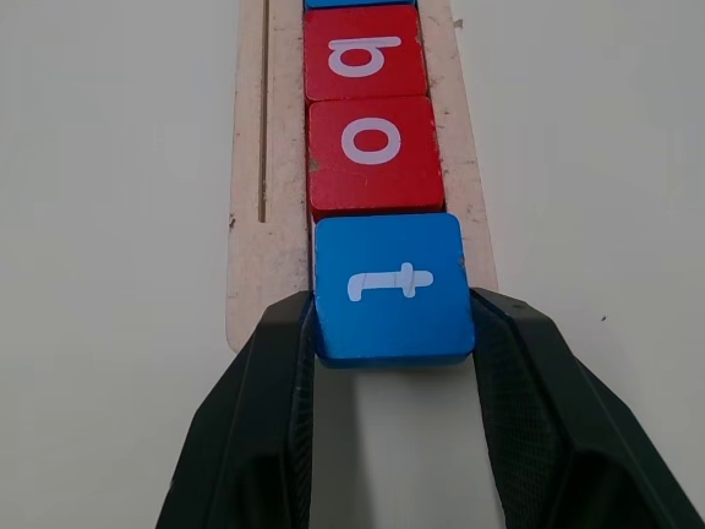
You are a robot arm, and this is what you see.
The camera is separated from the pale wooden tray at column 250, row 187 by 116 millimeters.
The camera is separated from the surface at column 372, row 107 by 115 millimeters.
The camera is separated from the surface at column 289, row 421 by 63 millimeters.
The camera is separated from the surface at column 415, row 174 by 110 millimeters.
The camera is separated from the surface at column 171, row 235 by 120 millimeters.
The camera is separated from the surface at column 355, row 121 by 114 millimeters.
